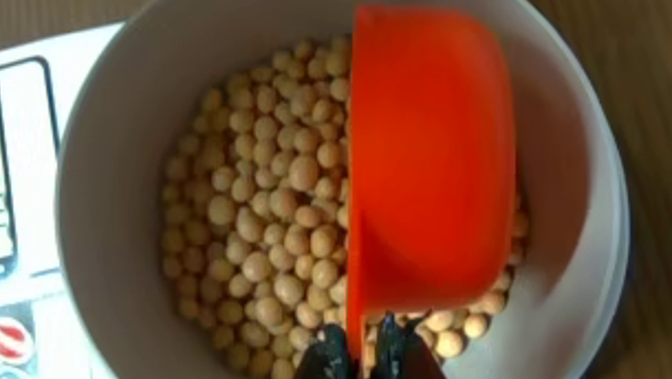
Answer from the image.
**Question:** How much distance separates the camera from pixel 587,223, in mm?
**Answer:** About 158 mm.

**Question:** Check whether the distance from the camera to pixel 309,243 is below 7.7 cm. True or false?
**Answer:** False.

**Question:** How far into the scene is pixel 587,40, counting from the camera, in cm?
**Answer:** About 24.4 cm.

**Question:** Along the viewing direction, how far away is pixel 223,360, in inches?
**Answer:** About 7.2 in.

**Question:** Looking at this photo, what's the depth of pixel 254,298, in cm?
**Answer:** About 18.5 cm.

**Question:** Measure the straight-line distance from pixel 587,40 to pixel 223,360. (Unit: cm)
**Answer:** About 16.1 cm.

